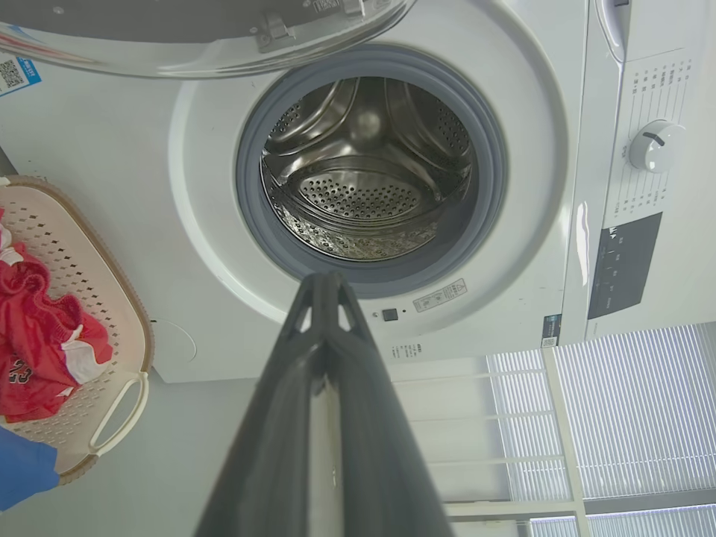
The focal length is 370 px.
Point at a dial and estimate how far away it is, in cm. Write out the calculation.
Position in the image: (655, 146)
Edge pixels: (645, 171), (663, 120)
Size in the image = √((663 − 645)² + (171 − 120)²) = 54 px
Real size ≈ 5.7 cm
Distance from the camera = focal length × real size ÷ size in the image = 370 × 5.7 ÷ 54 = 39.1 cm
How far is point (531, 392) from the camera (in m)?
1.74
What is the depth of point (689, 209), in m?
0.46
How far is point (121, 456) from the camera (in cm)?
61.7
